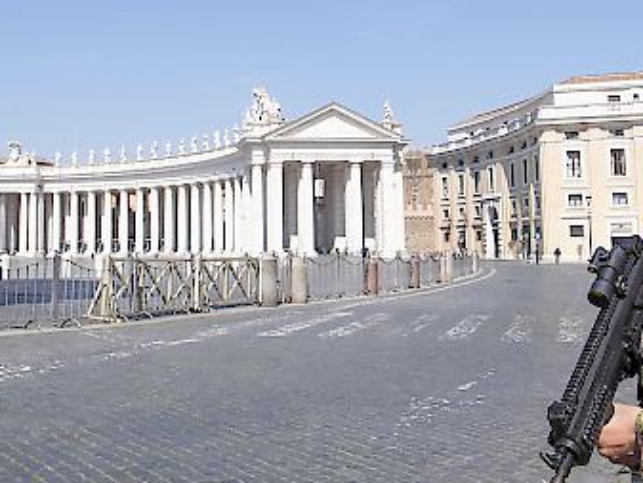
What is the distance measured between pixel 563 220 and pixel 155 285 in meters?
52.6

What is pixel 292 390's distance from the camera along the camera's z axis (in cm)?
979

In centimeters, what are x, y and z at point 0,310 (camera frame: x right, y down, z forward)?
(-818, 174, 2172)

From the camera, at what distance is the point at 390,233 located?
63792mm

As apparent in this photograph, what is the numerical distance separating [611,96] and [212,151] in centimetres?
3349

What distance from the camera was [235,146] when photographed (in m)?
65.9

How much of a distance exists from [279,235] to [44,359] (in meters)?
50.8

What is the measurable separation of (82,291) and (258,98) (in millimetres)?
45063

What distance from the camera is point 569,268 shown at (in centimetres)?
5416

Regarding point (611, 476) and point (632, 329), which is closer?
point (632, 329)

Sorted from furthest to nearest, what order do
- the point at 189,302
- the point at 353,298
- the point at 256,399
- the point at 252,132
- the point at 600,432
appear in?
the point at 252,132, the point at 353,298, the point at 189,302, the point at 256,399, the point at 600,432

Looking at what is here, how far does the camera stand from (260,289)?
76.8 ft

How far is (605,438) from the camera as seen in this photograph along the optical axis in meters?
1.92

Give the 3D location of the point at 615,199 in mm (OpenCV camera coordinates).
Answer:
(23383, -3352, 66160)

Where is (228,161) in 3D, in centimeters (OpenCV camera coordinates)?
(-765, -659, 6858)

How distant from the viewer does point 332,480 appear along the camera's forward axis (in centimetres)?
611

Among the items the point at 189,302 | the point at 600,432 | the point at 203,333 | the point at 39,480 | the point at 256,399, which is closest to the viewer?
the point at 600,432

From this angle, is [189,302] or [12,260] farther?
[12,260]

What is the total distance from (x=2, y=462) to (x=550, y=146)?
213ft

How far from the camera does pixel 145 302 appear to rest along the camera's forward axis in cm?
2066

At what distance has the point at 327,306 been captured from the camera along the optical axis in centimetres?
2344

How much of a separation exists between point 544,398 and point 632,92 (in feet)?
214

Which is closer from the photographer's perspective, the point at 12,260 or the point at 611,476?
the point at 611,476
